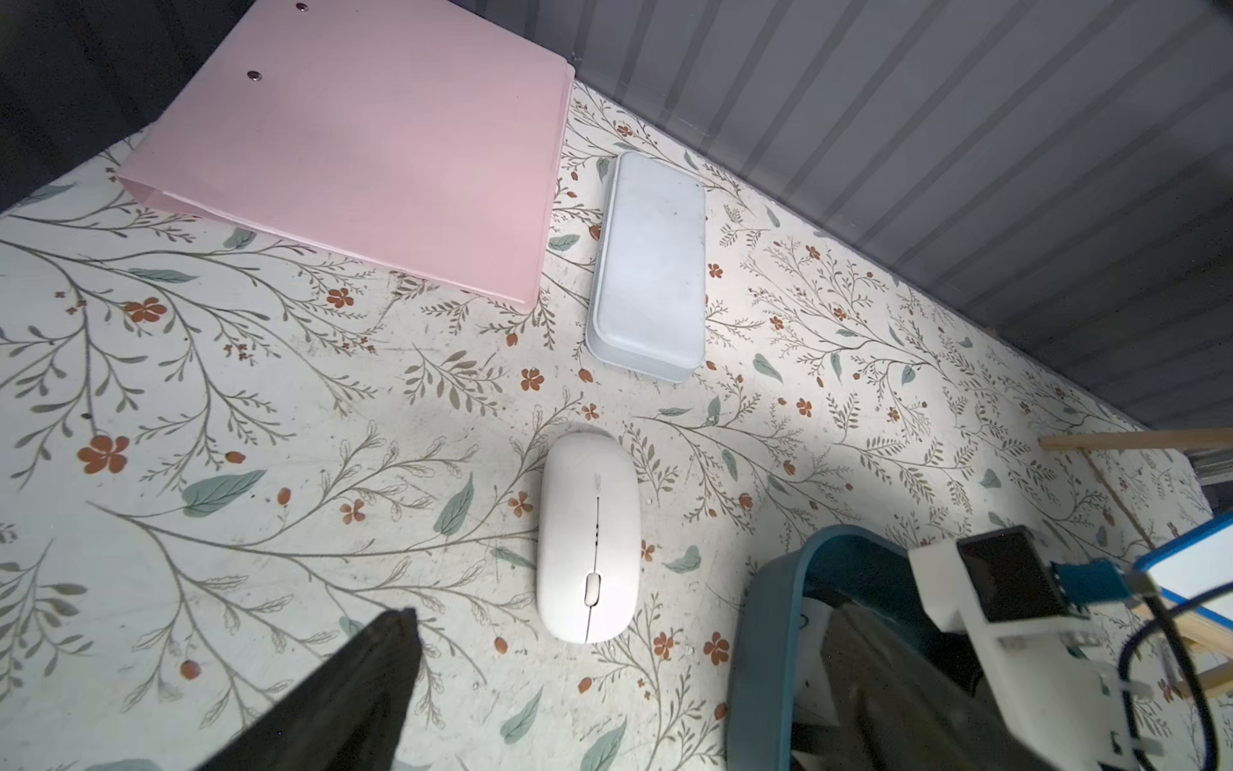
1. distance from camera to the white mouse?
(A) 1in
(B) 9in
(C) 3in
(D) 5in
(B) 9in
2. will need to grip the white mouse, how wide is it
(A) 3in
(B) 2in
(B) 2in
